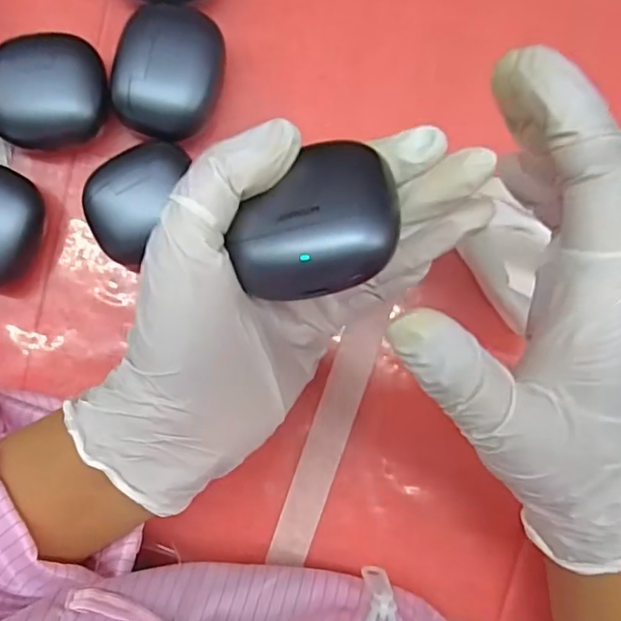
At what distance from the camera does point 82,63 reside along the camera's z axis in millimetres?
280

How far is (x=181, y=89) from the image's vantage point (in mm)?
281

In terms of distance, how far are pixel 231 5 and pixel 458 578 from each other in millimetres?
304

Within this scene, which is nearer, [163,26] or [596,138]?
[596,138]

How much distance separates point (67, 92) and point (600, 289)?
0.24 meters

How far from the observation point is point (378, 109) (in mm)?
307

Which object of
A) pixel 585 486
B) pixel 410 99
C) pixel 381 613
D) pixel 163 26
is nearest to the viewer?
pixel 585 486

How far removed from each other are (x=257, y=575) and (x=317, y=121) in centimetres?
21.5

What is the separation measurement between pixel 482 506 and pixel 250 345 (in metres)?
0.17

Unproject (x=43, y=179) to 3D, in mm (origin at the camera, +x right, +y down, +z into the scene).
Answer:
(-138, -66, 295)

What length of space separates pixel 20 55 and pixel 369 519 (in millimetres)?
279

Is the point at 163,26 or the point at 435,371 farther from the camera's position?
the point at 163,26

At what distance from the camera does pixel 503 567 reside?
299 millimetres

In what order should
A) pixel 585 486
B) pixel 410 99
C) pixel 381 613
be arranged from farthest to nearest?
pixel 410 99 > pixel 381 613 > pixel 585 486

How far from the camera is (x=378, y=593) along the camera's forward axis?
23.3 cm

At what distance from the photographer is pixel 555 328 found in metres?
0.19

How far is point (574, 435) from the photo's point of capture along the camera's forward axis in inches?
7.51

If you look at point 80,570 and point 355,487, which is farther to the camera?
point 355,487

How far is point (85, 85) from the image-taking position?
0.922 feet

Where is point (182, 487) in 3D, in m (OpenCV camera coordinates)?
(-0.047, 0.065, 0.201)

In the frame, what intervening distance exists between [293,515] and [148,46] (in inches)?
9.16

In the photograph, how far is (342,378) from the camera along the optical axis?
0.30 m

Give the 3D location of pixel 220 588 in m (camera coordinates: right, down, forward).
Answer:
(-0.038, 0.118, 0.229)
